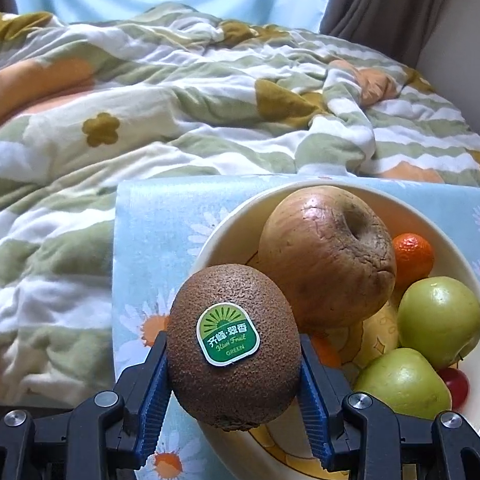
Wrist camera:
- In terms of actual size, which is smaller: the kiwi or the small green sticker?
= small green sticker
- If the red cherry at (x=458, y=384) marks the destination, how far should the small green sticker at (x=226, y=333) travel left/right, up/down and forward/back as the camera sees it? Answer in millimeters. Roughly is fine. Positive means left and down and forward.
= -128, 48, 39
- Answer farther or closer: relative to the camera, which way must the kiwi move to reach the red cherry?
= farther
- Compared to the small green sticker, which way vertically is the fruit bowl at (x=269, y=458) in the image, down or up?
= down
- If the red cherry stays put, which way does the kiwi go to reach it, right or left?
= right
- To get the red cherry over to the fruit bowl at (x=269, y=458), would it have to go right or left in the image?
= left
